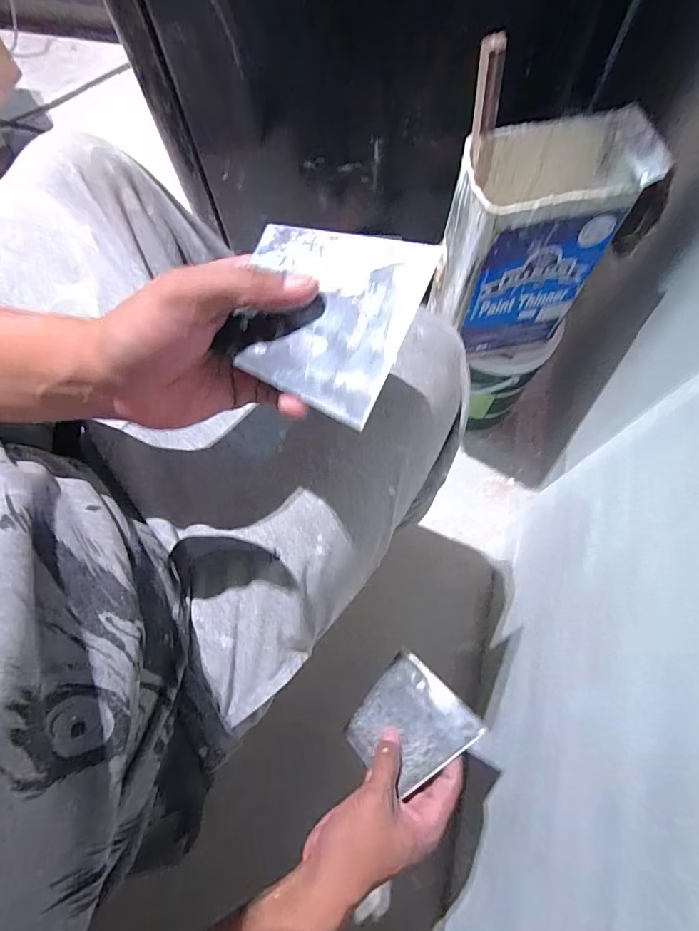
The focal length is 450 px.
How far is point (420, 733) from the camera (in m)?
0.421
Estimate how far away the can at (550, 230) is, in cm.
52.3
